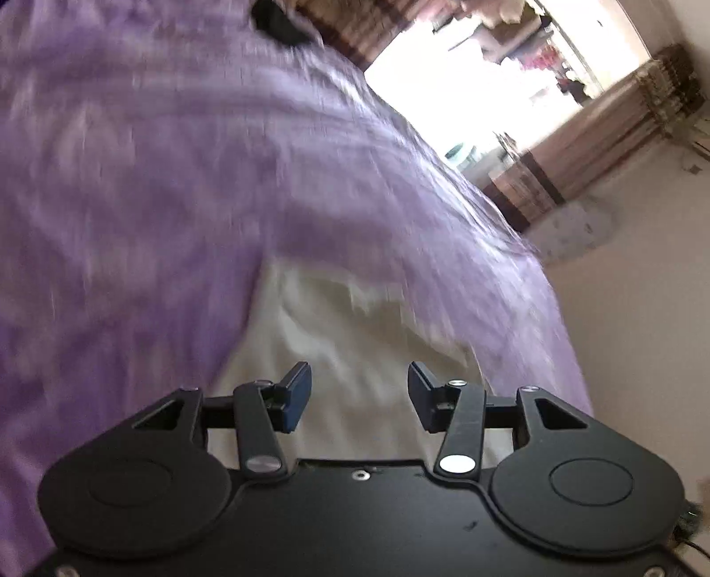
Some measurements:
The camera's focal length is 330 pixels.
> As seen in the photo, which lies farther from the camera: the purple bedspread seen at 132,199 or the cream-white garment seen at 350,355?
cream-white garment
> Q: distance between the purple bedspread seen at 132,199 and the cream-white garment seen at 350,355? Use centimeters. Just the number.
25.8
> Under 90 cm from the camera, pixel 594,62?
no
> Of pixel 627,385 and pixel 516,349, which sits deeper in the scene?
pixel 627,385
> Please give distance of pixel 516,349 from pixel 627,385. Use centimeters. Just the number.
116.3
> For this image, determine the depth of pixel 125,360. Use centimeters. Just the number.
17.5
> What is the true 3D distance from pixel 265,336 to pixel 534,322? Use centimeters. Just the number.
89.9
